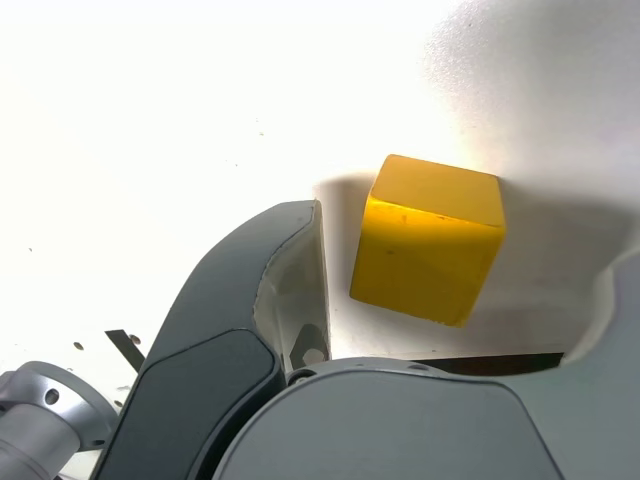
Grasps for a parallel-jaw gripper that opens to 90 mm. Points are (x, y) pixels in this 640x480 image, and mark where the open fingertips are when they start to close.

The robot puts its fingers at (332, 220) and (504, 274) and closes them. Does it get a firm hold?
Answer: Yes

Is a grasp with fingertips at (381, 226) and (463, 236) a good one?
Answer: No

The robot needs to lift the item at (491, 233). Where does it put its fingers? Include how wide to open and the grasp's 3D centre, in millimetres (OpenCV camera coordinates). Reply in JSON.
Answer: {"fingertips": [[343, 203], [512, 241]], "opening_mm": 63, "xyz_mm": [40, -7, 146]}

